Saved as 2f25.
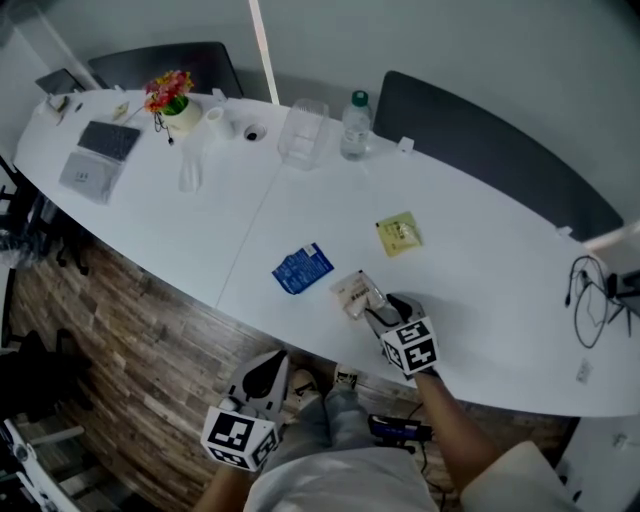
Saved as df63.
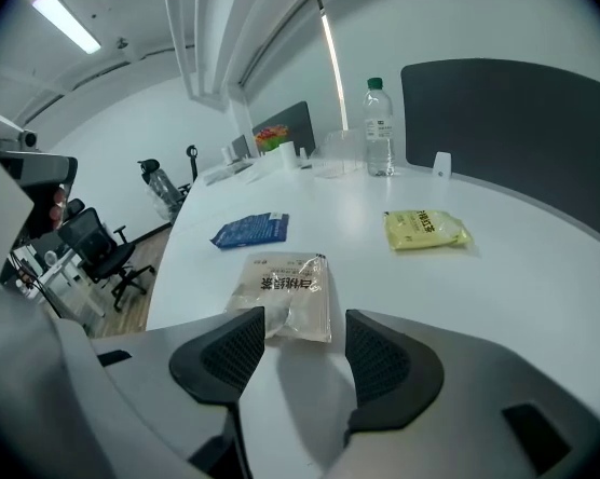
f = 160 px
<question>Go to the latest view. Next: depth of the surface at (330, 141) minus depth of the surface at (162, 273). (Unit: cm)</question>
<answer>19.7 cm</answer>
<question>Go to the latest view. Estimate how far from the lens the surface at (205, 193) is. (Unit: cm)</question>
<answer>61.2 cm</answer>
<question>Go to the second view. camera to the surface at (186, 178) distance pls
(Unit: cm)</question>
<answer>247.1 cm</answer>
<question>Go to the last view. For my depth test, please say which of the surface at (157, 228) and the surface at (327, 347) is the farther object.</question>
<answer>The surface at (157, 228)</answer>
